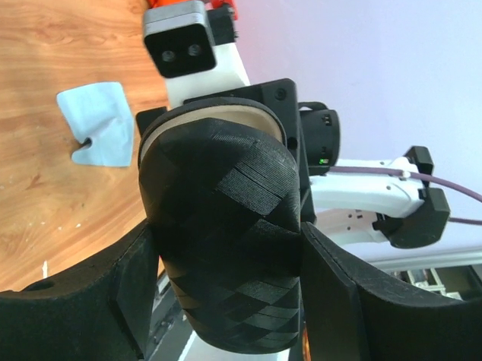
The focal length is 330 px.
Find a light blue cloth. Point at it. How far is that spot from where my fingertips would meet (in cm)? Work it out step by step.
Where the fingertips would meet: pixel (233, 223), depth: about 14.9 cm
Light blue cloth: pixel (93, 104), depth: about 44.9 cm
Forward = object depth - fingertip depth = 44.9 - 14.9 = 30.0 cm
Right of the fingertips: about -19.4 cm
Down from the fingertips: about -12.5 cm
Distance = sqrt(forward^2 + right^2 + down^2) = sqrt(30.0^2 + (-19.4)^2 + (-12.5)^2) = 37.8 cm
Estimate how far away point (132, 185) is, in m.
0.495
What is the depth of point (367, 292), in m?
0.067
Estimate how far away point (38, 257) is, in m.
0.332
